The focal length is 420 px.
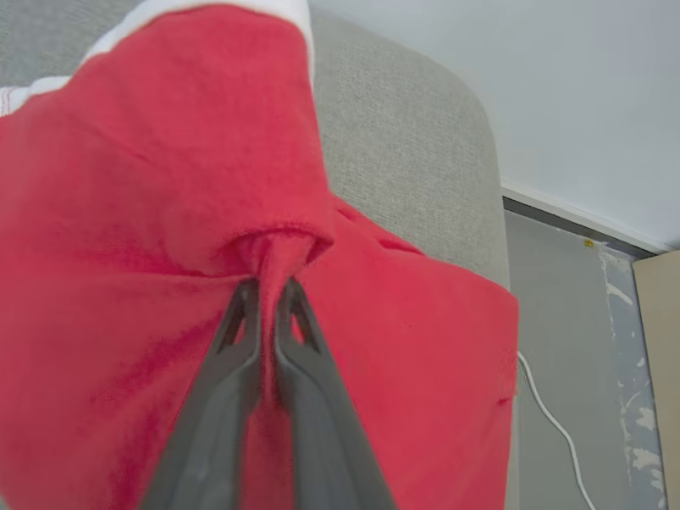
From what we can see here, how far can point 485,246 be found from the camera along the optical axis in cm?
35.0

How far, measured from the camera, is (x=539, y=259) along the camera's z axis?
94.2 centimetres

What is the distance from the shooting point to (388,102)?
35.3cm

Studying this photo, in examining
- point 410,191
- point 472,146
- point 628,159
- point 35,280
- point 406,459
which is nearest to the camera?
point 35,280

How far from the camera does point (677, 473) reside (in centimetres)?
86.3

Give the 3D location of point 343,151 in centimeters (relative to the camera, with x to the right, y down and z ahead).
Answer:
(0.2, -7.4, 30.4)

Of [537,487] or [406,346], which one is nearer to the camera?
[406,346]

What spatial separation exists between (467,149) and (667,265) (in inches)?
33.18

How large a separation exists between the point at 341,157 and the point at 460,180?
0.383ft

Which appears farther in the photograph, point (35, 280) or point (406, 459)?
point (406, 459)

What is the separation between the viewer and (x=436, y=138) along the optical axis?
14.57 inches

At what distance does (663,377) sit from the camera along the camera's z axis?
3.182 ft

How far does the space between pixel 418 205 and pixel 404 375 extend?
0.449 feet

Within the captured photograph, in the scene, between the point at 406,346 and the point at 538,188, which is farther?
the point at 538,188

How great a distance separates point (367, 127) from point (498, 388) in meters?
0.21

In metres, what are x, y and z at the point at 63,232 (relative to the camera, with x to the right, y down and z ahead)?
(-0.101, -0.009, 0.139)

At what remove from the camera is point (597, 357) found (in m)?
0.92

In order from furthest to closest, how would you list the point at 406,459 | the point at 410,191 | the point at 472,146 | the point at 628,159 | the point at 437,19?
the point at 628,159
the point at 437,19
the point at 472,146
the point at 410,191
the point at 406,459

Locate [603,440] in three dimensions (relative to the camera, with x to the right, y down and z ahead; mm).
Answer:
(512, 362, 847)

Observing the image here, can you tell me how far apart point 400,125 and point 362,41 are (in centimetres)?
8.8

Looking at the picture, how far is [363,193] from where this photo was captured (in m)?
0.30

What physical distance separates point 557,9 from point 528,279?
0.54 m

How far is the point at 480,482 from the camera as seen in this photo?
24.9 centimetres
